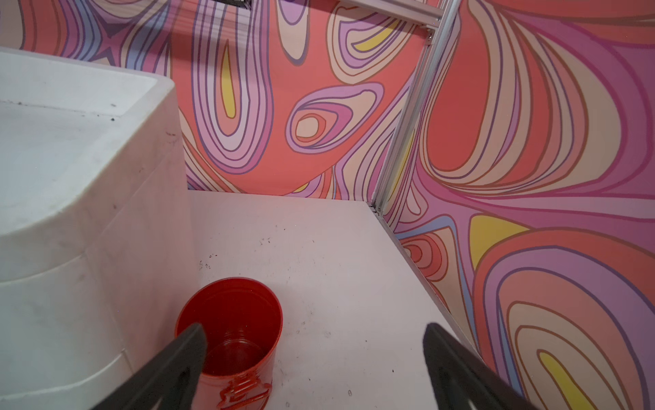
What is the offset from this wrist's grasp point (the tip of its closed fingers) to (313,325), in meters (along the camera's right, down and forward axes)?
(-0.005, 0.120, 0.253)

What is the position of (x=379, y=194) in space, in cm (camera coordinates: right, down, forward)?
(19.8, -3.0, 72.4)

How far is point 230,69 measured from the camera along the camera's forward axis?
52.2cm

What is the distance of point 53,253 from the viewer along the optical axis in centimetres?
10.4

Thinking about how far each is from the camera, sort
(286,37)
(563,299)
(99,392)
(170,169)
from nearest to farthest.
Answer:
1. (99,392)
2. (170,169)
3. (563,299)
4. (286,37)

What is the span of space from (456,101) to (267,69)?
424 mm

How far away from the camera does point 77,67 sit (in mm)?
206

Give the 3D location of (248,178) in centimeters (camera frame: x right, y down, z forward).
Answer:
(-19.1, -6.8, 64.2)

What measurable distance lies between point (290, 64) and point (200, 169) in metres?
0.338

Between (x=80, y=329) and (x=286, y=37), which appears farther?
(x=286, y=37)

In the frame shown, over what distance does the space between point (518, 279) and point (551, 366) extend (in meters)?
0.105

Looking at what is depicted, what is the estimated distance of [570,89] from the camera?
301 millimetres

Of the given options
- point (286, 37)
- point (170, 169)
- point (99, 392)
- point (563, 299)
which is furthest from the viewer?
point (286, 37)

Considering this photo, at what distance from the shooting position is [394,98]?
0.618 meters

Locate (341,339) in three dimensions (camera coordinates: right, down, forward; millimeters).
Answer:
(37, 185, 339)

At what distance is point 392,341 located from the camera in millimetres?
351

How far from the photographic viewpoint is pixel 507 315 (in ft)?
1.183

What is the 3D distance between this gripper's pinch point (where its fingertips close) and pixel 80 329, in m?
0.134

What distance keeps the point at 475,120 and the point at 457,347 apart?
48.6 cm

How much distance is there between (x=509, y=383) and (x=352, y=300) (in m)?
0.259

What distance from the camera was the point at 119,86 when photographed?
8.58 inches

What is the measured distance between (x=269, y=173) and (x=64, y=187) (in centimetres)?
54.4

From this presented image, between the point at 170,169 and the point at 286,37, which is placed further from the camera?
the point at 286,37

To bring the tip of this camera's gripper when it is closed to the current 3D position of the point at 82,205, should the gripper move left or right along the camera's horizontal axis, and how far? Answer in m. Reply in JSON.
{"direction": "left", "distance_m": 0.113}

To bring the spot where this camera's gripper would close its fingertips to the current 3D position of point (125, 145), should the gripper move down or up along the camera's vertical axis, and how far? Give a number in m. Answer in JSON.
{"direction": "up", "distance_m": 0.085}

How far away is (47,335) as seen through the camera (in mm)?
118
